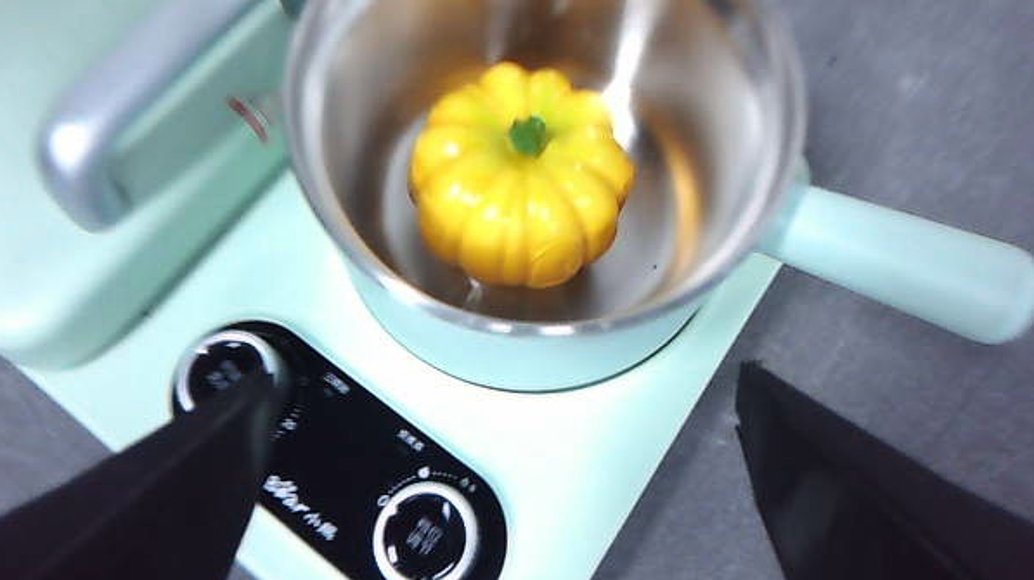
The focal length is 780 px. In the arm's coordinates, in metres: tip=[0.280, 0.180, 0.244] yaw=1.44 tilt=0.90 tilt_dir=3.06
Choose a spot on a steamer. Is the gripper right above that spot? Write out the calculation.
Steamer: pixel (542, 122)
Going straight down, the gripper lands at: (525, 534)
Gap right in the image ≈ 0.007 m
Gap up in the image ≈ 0.119 m
Image right, in the arm's axes = (cos(yaw), sin(yaw)) = (cos(1.44), sin(1.44)) = (0.130, 0.991)
Image up, in the arm's axes = (-sin(yaw), cos(yaw)) = (-0.991, 0.130)
Move = gap right × image right + gap up × image up = 0.007 × (0.130, 0.991) + 0.119 × (-0.991, 0.130) = (-0.117, 0.022) m
Goal = tip + move = (0.280, 0.180) + (-0.117, 0.022) = (0.163, 0.202) m
Distance to move = √((-0.117)² + 0.022²) = 0.119 m
Lined up (within 0.02 m)? 0.119 ≥ 0.02, so no
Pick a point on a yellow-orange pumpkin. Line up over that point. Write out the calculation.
Yellow-orange pumpkin: pixel (522, 193)
Going straight down, the gripper lands at: (525, 534)
Gap right in the image ≈ -0.001 m
Gap up in the image ≈ 0.097 m
Image right, in the arm's axes = (cos(yaw), sin(yaw)) = (cos(1.44), sin(1.44)) = (0.130, 0.991)
Image up, in the arm's axes = (-sin(yaw), cos(yaw)) = (-0.991, 0.130)
Move = gap right × image right + gap up × image up = -0.001 × (0.130, 0.991) + 0.097 × (-0.991, 0.130) = (-0.096, 0.012) m
Goal = tip + move = (0.280, 0.180) + (-0.096, 0.012) = (0.184, 0.192) m
Distance to move = √((-0.096)² + 0.012²) = 0.097 m
Already lined up (within 0.02 m)? 0.097 ≥ 0.02, so no
